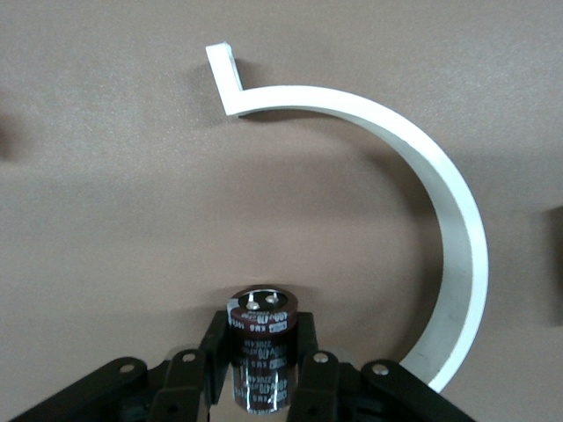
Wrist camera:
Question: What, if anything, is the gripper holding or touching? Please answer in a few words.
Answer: A dark brown cylindrical capacitor

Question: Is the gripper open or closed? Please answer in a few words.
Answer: Partly open, closed around an object

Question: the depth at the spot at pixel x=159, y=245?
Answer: Approximately 16.1cm.

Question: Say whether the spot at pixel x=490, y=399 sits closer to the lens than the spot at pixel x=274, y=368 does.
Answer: No.

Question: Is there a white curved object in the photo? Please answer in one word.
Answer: Yes

